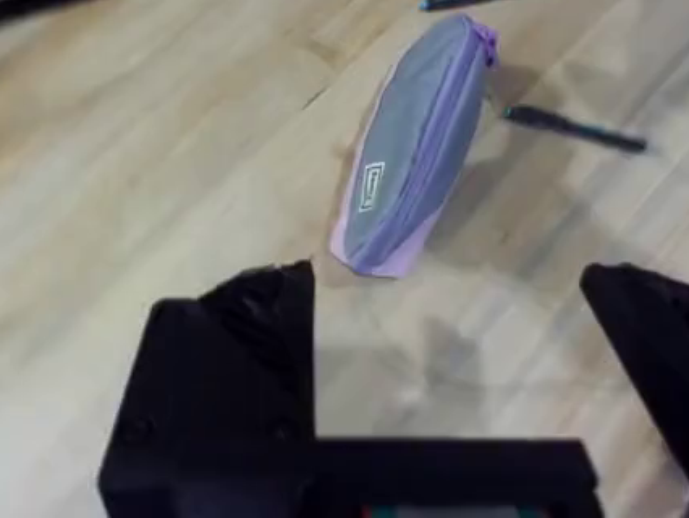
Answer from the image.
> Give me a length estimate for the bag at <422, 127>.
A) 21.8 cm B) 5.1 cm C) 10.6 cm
A
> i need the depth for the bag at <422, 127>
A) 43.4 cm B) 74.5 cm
A
